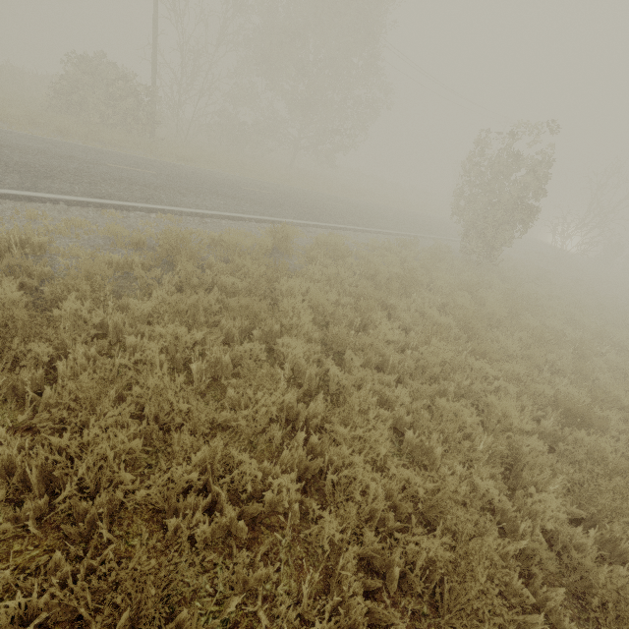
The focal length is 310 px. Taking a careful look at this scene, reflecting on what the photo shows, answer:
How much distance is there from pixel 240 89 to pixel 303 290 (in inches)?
994

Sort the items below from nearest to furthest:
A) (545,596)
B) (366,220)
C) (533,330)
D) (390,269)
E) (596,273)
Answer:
(545,596), (533,330), (390,269), (366,220), (596,273)

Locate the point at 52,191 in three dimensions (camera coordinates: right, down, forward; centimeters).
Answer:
(-596, -281, 715)

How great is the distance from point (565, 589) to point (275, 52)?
2431 centimetres

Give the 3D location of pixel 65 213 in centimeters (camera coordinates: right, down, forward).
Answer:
(-531, -215, 671)

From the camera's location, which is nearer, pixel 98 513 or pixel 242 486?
pixel 98 513

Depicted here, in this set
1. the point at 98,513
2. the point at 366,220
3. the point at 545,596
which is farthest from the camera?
the point at 366,220

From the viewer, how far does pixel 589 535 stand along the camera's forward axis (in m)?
3.65

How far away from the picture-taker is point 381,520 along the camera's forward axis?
302 centimetres

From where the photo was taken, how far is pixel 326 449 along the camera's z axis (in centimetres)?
337

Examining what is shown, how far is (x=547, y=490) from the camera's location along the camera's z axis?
12.2ft

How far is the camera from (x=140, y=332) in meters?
4.30

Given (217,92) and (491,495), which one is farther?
(217,92)

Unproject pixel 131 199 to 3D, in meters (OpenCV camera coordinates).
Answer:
(-4.82, -3.04, 8.27)

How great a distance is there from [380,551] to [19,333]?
4137mm

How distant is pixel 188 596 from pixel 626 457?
635 cm

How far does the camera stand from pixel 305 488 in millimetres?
3207

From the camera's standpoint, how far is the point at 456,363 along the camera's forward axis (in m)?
5.61

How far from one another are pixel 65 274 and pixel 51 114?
16.9 metres

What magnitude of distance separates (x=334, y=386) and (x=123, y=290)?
376 centimetres

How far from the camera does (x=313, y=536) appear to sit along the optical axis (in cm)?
273

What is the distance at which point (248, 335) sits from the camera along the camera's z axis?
5203 mm

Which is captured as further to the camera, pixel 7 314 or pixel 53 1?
pixel 53 1
